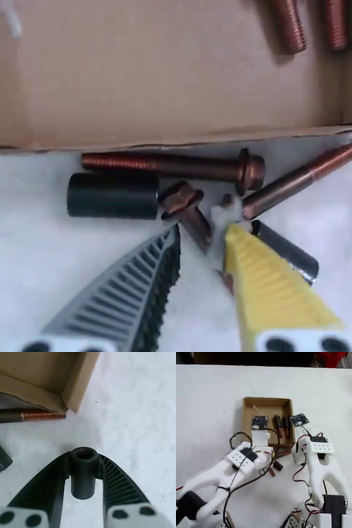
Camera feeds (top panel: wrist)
Prompt: Depth to the short bolt at (181,200), please.
Response: Roughly 0.15 metres

Prompt: Based on this photo, what's the distance between the short bolt at (181,200) and the black sleeve at (112,196)?
Response: Roughly 0.03 metres

Prompt: Is the camera closer to the black sleeve at (112,196) than to the spot at (304,146)? Reply YES or NO.
Response: YES

Prompt: Which is nearer to us in this shot, the spot at (95,317) or the spot at (58,89)?
Response: The spot at (95,317)

Prompt: Which is nearest the camera out of the spot at (112,235) and the spot at (309,333)?
Response: The spot at (309,333)

Prompt: Can you tell how far the grey sleeve at (286,251) is from the camera?
Response: Roughly 0.15 metres

